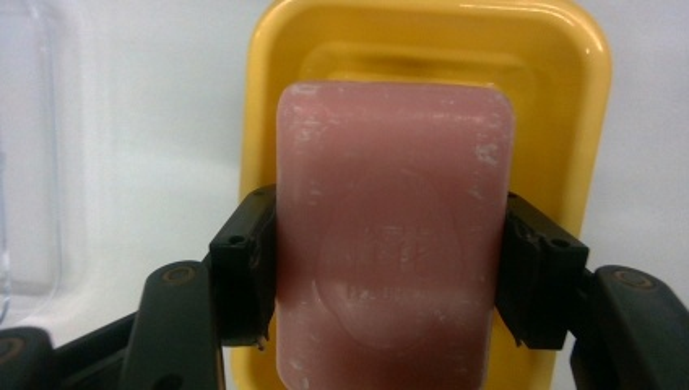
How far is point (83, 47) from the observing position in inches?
5.33

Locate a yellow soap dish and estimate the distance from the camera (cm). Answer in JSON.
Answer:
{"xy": [439, 49], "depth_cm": 10.3}

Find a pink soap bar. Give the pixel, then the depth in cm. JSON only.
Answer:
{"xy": [394, 236], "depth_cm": 6.9}

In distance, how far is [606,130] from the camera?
0.393 feet

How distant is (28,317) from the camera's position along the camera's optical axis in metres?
0.156

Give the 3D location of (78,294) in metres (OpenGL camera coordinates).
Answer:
(-0.115, -0.044, -0.152)

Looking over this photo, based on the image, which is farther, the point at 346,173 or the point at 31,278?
the point at 31,278

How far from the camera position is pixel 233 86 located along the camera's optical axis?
13.2 centimetres

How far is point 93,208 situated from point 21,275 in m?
0.048

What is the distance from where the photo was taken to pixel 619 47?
4.57 inches

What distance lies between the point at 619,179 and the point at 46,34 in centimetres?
21.9

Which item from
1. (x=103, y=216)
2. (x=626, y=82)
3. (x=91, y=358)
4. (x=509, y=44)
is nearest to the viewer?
(x=91, y=358)

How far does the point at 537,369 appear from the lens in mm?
86

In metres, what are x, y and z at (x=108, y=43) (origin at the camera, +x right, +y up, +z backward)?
(-0.090, 0.058, -0.134)

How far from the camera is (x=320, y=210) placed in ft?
0.226

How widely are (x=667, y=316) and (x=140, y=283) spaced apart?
0.166 meters

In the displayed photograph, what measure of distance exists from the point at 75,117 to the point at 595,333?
17.9 cm

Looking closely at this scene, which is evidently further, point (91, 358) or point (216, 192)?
point (216, 192)

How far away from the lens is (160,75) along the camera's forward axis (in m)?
0.134
